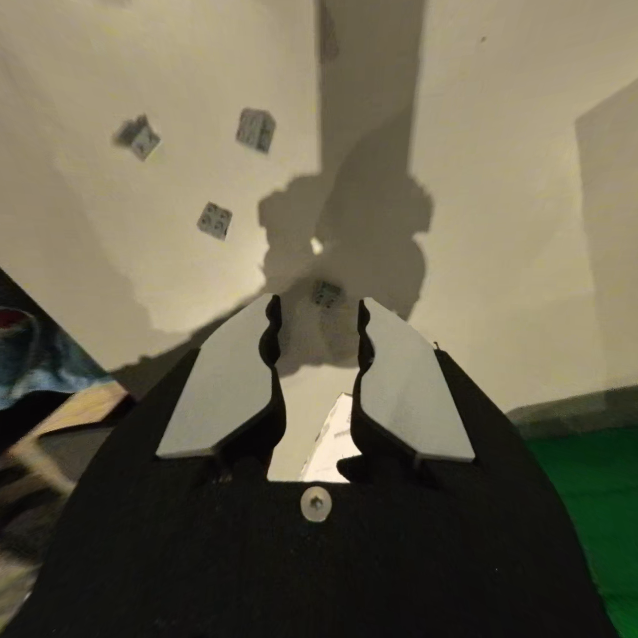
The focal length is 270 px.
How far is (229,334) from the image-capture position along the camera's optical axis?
0.099 metres

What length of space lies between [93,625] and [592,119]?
0.247 meters

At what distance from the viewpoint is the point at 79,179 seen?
16.3 cm

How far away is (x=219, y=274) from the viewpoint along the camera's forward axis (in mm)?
186

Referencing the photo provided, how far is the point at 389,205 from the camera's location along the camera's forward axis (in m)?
0.161

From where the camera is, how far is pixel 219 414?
70 mm

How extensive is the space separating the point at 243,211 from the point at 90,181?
9.4 cm

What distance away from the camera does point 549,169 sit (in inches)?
5.85

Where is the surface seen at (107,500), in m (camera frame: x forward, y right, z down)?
(0.053, -0.042, 0.036)

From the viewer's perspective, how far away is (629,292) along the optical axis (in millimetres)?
177

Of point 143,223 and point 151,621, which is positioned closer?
point 151,621

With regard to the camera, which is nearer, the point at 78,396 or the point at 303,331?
the point at 303,331

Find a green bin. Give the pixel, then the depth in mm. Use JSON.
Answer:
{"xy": [586, 517], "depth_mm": 176}

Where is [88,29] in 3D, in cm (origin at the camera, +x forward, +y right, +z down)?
(13.3, -11.4, -14.3)

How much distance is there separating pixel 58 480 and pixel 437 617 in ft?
7.127

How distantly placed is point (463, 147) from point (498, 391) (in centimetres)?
18.1

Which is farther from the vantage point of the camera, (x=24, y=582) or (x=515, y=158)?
(x=24, y=582)

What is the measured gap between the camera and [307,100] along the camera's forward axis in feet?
0.462
